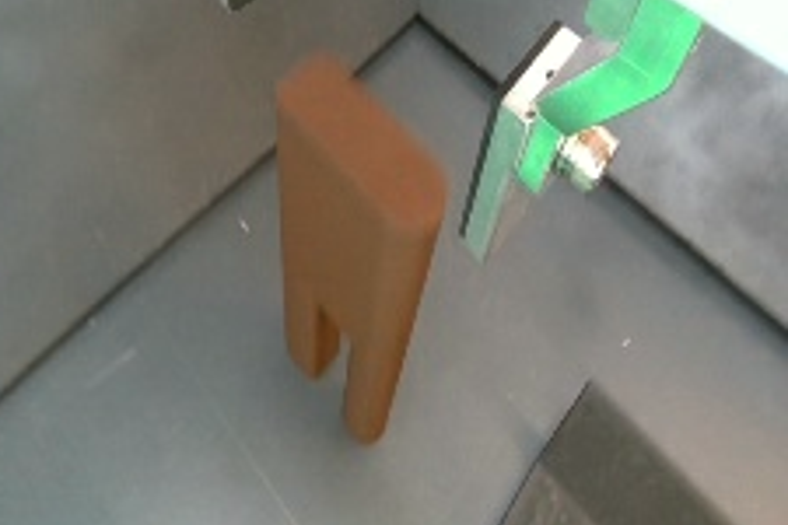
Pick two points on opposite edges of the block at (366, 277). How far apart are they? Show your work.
True size ≈ 14.8 cm
Opposite edges: (358, 87), (373, 440)
Apparent size = √((373 − 358)² + (440 − 87)²) = 353 px
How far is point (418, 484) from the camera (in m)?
0.27
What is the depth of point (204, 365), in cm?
29.6
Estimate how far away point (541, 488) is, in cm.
26.6
